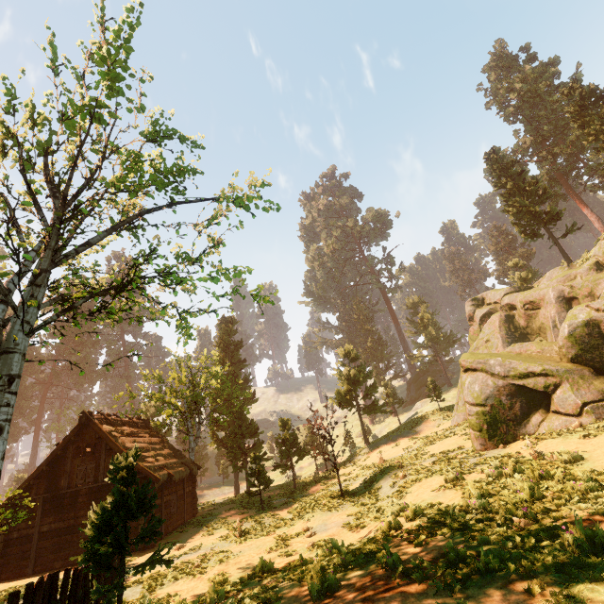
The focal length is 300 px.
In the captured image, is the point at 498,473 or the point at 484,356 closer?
the point at 498,473

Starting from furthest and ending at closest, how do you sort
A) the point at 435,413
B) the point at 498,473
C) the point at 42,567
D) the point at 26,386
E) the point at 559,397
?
the point at 26,386 → the point at 435,413 → the point at 42,567 → the point at 559,397 → the point at 498,473

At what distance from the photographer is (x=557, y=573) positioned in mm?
4781

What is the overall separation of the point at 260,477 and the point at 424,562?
17.5 m

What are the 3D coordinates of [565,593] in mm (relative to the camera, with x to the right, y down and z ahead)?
(3671, 4052, 4203)

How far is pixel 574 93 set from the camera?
31.0 meters

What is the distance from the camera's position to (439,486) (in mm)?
11789

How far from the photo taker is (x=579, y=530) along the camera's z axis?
5340 millimetres

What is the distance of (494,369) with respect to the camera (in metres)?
16.5

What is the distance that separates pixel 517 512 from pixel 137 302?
51.2 feet

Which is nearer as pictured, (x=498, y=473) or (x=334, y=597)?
(x=334, y=597)

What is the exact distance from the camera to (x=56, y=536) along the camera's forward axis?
16.9 m

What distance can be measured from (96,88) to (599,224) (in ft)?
178

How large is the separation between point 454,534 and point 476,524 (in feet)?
1.95

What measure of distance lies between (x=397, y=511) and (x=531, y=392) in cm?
993

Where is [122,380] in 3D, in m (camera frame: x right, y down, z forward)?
(-37.23, 16.32, 62.53)

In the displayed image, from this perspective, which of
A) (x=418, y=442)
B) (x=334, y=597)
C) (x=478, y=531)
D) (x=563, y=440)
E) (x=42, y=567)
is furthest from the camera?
(x=418, y=442)

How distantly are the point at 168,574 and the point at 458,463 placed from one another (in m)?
13.3

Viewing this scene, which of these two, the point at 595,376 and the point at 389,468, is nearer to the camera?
the point at 595,376

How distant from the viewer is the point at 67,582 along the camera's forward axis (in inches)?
319

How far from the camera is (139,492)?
7.36 metres

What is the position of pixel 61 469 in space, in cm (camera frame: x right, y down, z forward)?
(-1479, 1031, 1859)

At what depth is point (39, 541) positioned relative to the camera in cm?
1684
